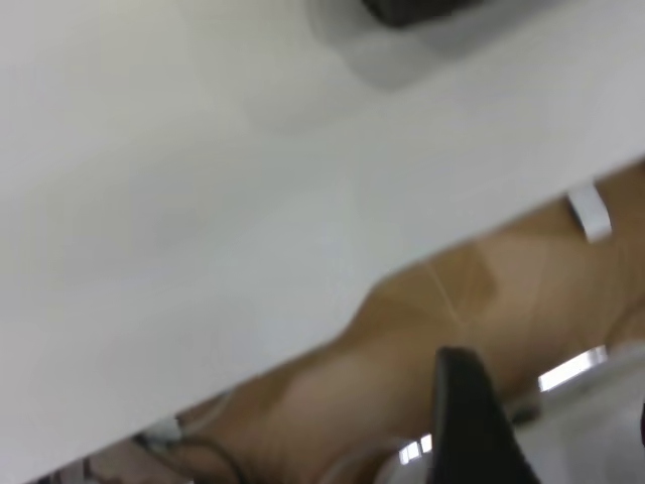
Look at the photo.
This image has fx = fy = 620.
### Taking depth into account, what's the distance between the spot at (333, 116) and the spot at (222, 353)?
Approximately 201 millimeters

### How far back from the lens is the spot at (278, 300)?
Approximately 450 millimeters

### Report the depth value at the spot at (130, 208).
Approximately 457 millimeters

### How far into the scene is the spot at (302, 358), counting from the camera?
Approximately 448 millimeters

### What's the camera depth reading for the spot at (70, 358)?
Approximately 430 millimeters

